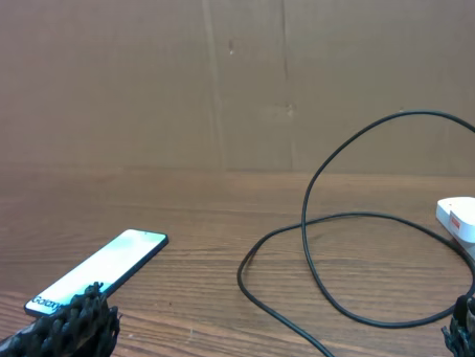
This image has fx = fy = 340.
**Please estimate the fingertips' distance from the phone at pixel [113, 265].**
about 39.0 cm

